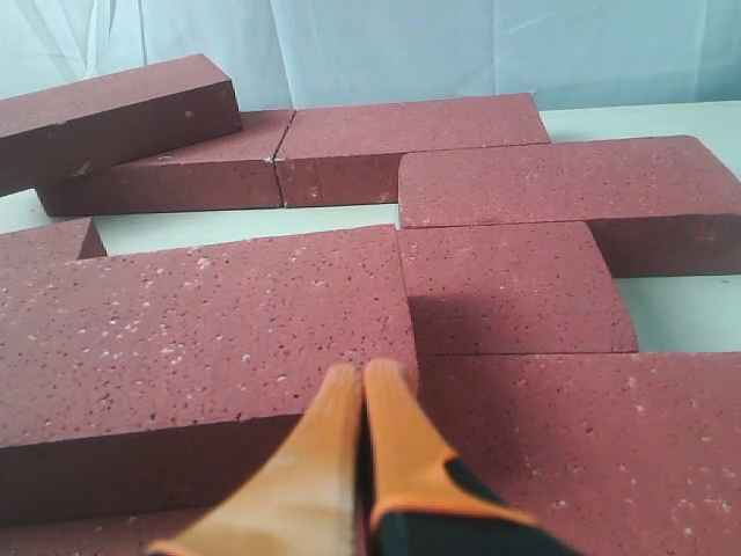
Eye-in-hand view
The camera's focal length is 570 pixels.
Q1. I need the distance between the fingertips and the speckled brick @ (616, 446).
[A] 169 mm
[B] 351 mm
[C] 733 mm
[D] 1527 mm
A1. A

